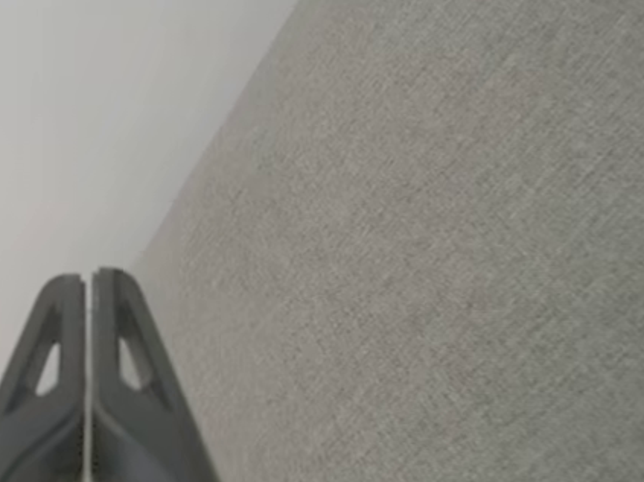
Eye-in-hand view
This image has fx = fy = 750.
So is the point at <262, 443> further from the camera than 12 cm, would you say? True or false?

true

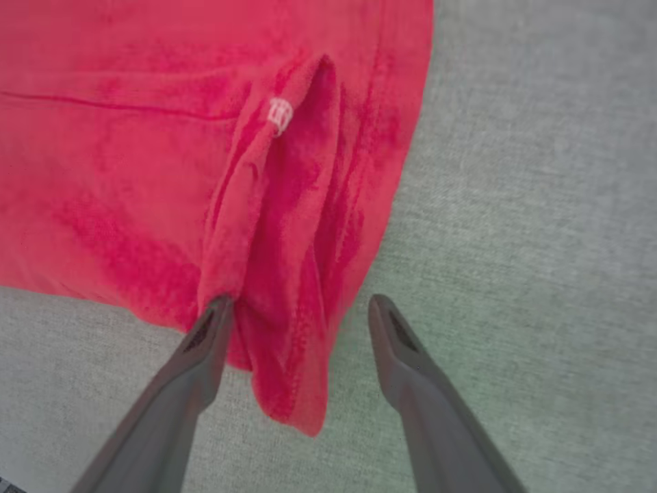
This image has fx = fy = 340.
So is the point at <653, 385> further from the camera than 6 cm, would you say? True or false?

true

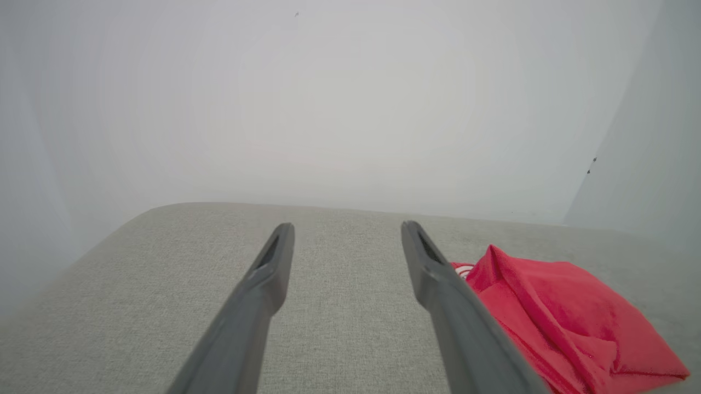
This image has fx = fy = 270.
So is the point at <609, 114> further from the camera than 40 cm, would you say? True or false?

true

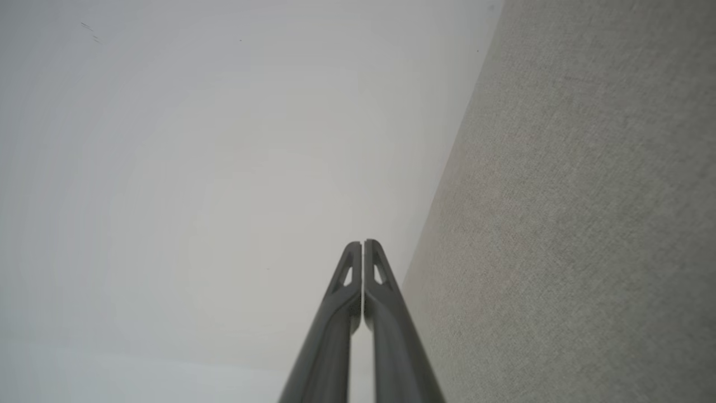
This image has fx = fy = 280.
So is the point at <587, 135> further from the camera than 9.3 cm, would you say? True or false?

true

